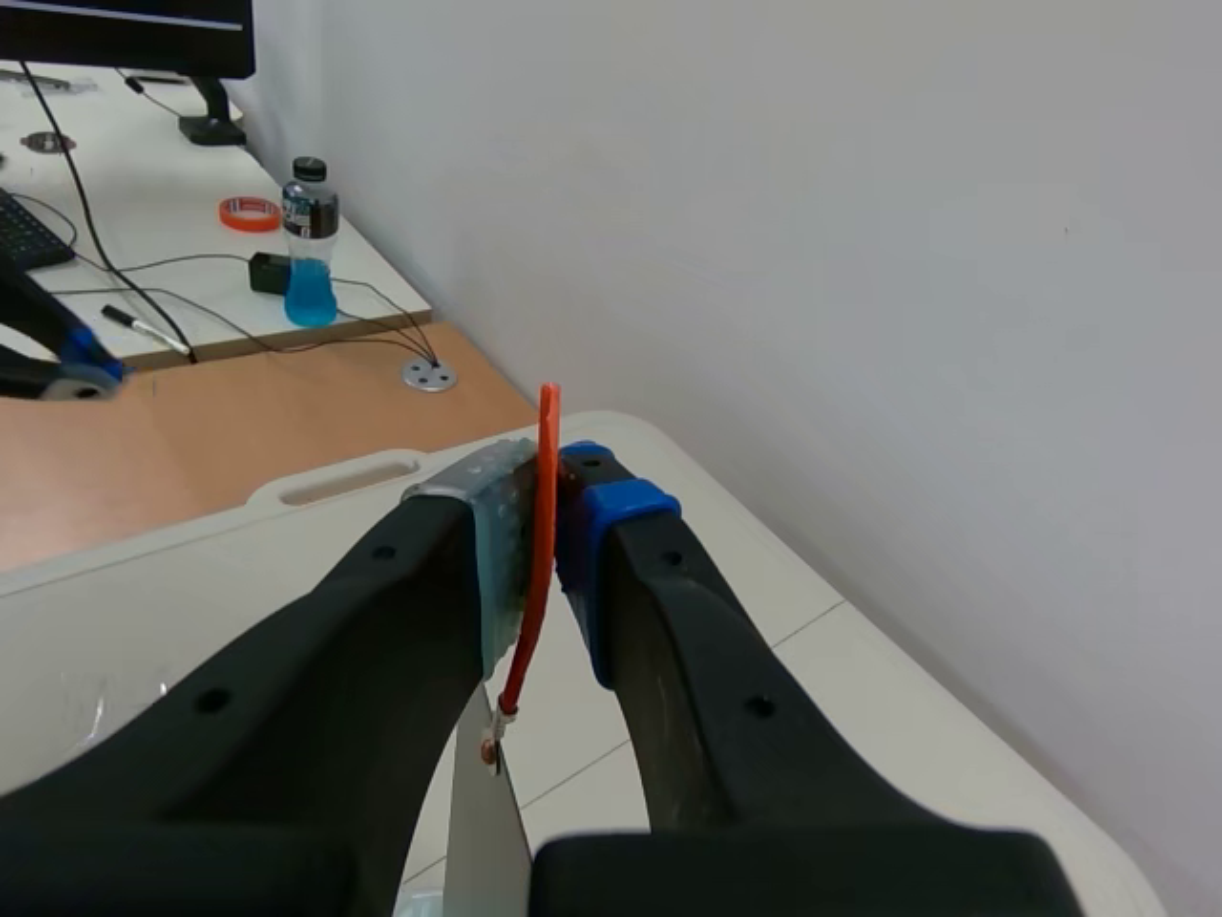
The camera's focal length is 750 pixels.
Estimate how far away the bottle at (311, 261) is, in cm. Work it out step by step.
Real span ≈ 22.7 cm
Endpoints: (311, 157), (311, 325)
Apparent span = 325 - 157 = 168 px
Distance = focal length · real span / apparent span = 750 · 22.7 / 168 = 101.3 cm
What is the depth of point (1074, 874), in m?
0.447
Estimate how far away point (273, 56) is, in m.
1.368
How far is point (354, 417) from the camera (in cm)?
93.1
